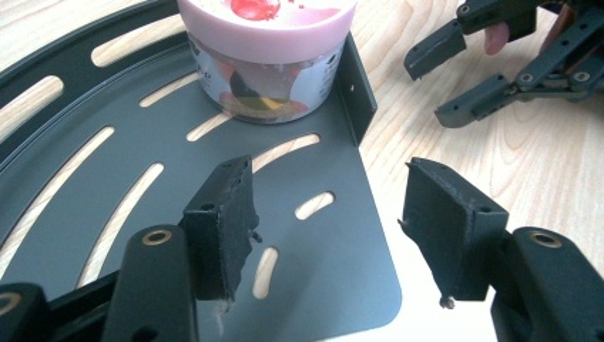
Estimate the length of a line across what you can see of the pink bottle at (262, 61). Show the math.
Actual size ≈ 7.9 cm
Opposite edges: (197, 61), (338, 61)
Size in the image = 338 − 197 = 141 px
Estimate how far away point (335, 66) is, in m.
0.182
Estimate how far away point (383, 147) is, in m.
0.201
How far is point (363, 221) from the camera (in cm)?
17.2
